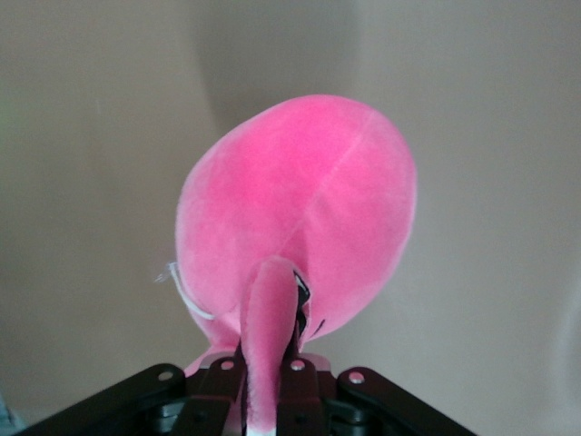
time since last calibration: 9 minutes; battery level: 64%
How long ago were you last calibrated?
9 minutes ago.
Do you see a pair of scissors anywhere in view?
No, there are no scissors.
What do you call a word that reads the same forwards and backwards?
A word like that is called a palindrome.
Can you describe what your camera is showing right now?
A pink plush toy is held up at a black gripper in front of a plain, greyish-beige background.
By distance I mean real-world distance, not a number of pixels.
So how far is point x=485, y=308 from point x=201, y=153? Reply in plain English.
42.9 cm
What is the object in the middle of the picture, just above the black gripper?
It is a soft pink plush toy with a rounded body.
